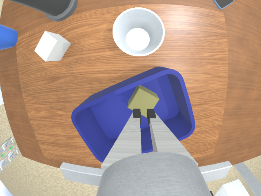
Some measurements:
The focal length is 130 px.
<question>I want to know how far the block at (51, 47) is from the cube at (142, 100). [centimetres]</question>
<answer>roughly 20.8 cm</answer>
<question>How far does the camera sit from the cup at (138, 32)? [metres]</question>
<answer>roughly 0.248 m</answer>
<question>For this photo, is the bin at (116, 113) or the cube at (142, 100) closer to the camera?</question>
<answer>the cube</answer>
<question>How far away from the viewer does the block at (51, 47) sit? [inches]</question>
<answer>roughly 8.1 in</answer>
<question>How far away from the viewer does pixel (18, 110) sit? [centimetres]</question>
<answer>roughly 32.1 cm</answer>
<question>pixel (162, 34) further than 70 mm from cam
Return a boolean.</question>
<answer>true</answer>
